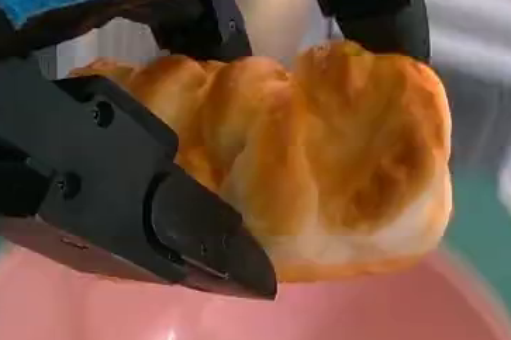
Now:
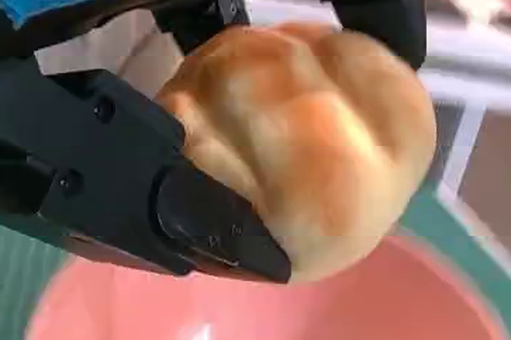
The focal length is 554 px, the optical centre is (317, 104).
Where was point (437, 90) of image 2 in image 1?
[509, 72]
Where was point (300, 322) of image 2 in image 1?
[299, 332]
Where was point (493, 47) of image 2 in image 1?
out of view
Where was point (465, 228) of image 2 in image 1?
out of view
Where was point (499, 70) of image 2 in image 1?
out of view
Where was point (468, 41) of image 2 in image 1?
out of view
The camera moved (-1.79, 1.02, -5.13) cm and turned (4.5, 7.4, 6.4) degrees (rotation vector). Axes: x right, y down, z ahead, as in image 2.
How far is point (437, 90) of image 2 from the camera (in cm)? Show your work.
Match in image 1: (509, 72)
Lens distortion: small
Corrected for the turn = (509, 72) rotated by (-4.5, -7.4, -6.4) degrees = (429, 99)
Parallax in y = 99 - 90 = 9 px, too small to triangulate
Depth ≈ 104.0 cm
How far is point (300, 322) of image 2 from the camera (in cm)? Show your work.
Match in image 1: (299, 332)
Lens distortion: small
Corrected for the turn = (299, 332) rotated by (-4.5, -7.4, -6.4) degrees = (254, 392)
Parallax in y = 392 - 322 = 70 px
Pixels from centre = 392 - 104 = 288 px
Depth = (focal length × move down - pixels from centre × move ahead) / parallax = (554 × 1.02 - 288 × (-5.13)) / 70 = (565.08 - (-1477.44)) / 70 = 2042.52 / 70 = 29.2 cm
